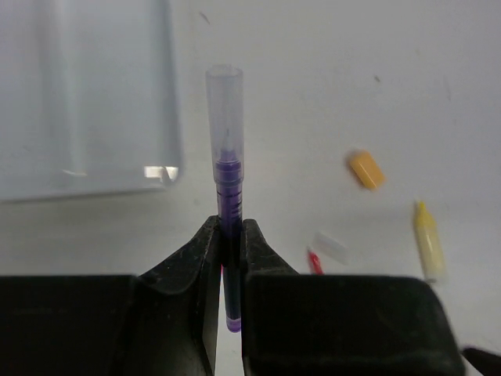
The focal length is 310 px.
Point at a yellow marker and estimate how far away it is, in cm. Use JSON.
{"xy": [425, 225], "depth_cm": 35.6}
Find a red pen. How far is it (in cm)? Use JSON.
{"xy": [315, 266], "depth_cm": 31.9}
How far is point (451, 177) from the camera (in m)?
0.383
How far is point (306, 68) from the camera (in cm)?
32.4
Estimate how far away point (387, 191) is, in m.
0.353
